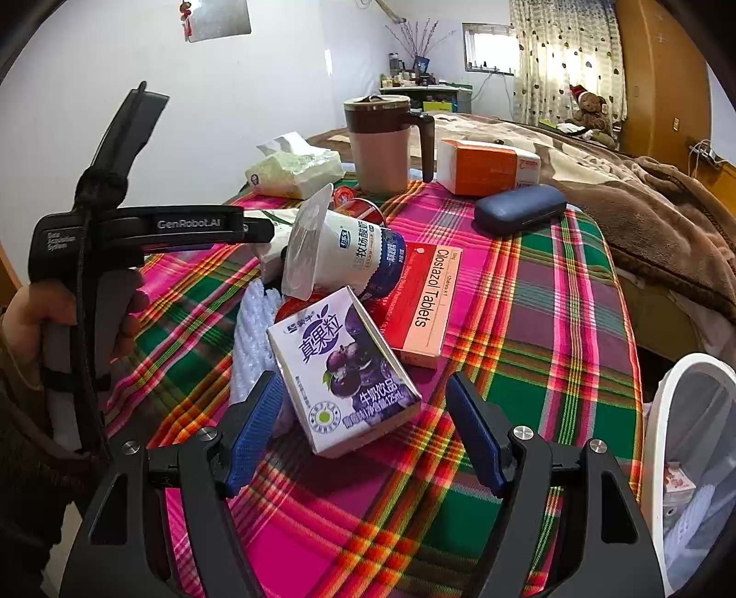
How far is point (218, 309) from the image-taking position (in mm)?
231

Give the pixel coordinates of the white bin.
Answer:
(690, 460)

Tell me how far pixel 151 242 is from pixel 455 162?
0.323 m

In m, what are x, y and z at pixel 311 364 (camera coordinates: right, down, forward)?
(-0.023, 0.027, 0.127)

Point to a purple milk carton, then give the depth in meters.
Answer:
[341,373], 0.122 meters

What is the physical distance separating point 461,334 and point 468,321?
0.043ft

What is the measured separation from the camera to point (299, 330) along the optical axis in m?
0.140

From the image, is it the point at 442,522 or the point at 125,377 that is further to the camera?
the point at 125,377

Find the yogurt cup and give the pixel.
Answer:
(341, 249)

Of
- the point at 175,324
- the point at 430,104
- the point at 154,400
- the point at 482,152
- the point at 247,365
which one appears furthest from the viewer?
the point at 430,104

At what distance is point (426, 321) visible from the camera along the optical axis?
6.82 inches

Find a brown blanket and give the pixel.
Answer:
[644,193]

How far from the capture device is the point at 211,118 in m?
1.033

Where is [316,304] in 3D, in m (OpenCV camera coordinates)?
(-0.023, 0.000, 0.145)

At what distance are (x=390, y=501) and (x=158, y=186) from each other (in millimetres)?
1428

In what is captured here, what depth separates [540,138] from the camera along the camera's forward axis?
99.1 centimetres

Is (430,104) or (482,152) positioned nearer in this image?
(482,152)

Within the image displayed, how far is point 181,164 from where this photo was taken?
102.1cm

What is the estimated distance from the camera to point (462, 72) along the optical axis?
1817mm

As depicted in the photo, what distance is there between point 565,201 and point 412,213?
0.206 meters

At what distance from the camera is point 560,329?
0.555 feet

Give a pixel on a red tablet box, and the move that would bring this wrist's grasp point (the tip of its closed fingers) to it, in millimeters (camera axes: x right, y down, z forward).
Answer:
[428,299], offset (44, -40, 56)
